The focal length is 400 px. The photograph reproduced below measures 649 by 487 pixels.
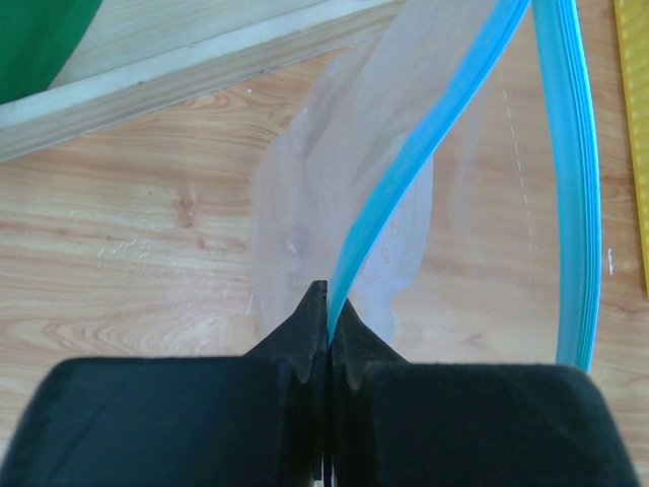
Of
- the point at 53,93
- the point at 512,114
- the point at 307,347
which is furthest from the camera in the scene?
the point at 512,114

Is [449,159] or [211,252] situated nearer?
[211,252]

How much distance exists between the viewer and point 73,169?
32.9cm

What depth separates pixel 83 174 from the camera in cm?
33.0

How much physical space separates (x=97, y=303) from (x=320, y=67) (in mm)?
281

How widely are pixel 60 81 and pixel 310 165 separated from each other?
21.8cm

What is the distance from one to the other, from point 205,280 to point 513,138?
311 millimetres

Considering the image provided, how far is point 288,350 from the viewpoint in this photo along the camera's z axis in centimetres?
8.6

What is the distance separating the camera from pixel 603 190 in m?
0.38

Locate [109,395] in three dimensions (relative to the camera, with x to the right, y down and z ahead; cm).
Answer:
(-1.8, 1.2, 3.2)

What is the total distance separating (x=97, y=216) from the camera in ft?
1.09

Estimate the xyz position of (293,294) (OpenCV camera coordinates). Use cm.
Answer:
(-3.3, 4.2, 34.9)

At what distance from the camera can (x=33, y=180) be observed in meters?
0.33

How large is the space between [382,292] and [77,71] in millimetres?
320

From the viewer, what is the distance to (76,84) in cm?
27.9

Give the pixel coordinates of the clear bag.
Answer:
(335,183)

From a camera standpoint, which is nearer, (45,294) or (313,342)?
(313,342)

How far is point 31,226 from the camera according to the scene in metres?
0.33
